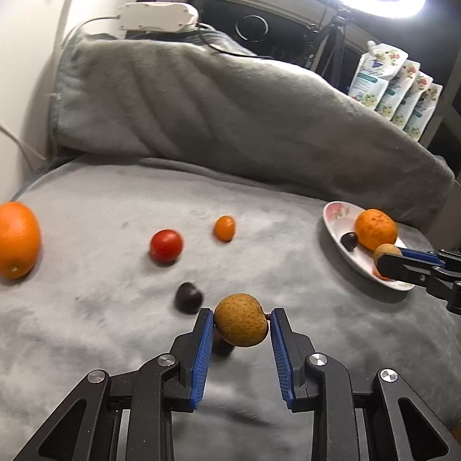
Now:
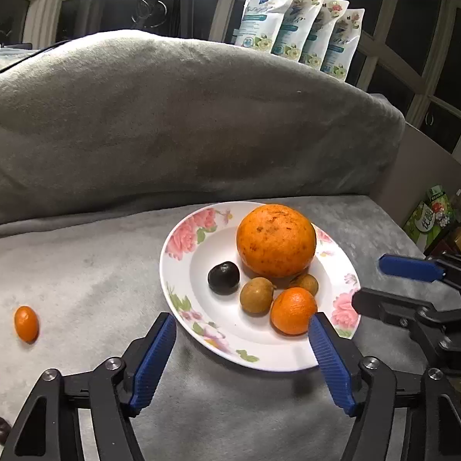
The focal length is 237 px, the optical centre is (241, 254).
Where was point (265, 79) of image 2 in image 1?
[382, 135]
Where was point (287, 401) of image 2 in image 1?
[381, 312]
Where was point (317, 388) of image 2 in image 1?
[394, 312]
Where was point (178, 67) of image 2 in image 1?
[344, 115]
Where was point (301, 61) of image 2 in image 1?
[392, 119]
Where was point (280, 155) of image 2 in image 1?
[376, 184]
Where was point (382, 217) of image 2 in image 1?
[427, 245]
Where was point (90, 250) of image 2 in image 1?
[262, 203]
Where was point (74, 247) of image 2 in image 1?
[250, 197]
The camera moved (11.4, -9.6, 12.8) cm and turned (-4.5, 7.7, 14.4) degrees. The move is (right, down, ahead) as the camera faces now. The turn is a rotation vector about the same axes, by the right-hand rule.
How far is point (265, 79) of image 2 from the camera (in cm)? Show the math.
Match in image 1: (382, 135)
Lens distortion: too large to triangulate
Depth by eye ≈ 19.8 cm
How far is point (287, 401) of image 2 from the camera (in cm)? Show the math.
Match in image 1: (381, 312)
Lens distortion: too large to triangulate
Depth by eye ≈ 14.5 cm
